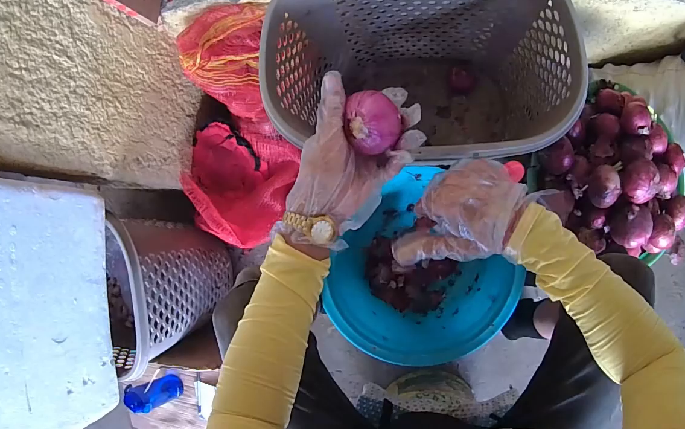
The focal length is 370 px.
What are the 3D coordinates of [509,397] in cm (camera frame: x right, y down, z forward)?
(28.4, 32.3, 54.6)

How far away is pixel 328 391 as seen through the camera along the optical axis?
0.410m

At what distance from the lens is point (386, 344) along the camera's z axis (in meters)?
0.689

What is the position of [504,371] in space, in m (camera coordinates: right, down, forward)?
(0.375, 0.376, 0.766)

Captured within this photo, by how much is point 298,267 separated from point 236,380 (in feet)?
0.405

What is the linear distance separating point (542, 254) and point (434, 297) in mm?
526

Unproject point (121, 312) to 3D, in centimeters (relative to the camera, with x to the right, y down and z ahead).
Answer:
(-57.1, 26.0, 82.0)

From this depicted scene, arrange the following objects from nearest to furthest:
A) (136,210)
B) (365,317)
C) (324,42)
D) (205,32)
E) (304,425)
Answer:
(304,425), (205,32), (324,42), (365,317), (136,210)

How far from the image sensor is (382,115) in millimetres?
327

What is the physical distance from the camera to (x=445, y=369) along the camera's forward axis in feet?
2.678

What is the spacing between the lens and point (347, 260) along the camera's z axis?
2.533 feet

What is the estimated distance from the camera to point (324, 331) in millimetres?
868

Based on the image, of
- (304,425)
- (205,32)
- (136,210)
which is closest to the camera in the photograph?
(304,425)

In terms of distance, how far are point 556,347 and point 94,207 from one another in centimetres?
68.5

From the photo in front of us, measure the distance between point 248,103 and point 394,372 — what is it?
69.7cm

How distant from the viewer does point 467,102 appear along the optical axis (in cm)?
79.4

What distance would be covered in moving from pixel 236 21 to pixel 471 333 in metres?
0.723

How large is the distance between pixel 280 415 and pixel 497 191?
0.989ft

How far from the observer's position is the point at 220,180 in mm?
795

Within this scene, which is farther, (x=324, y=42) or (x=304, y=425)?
(x=324, y=42)

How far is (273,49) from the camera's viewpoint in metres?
0.496
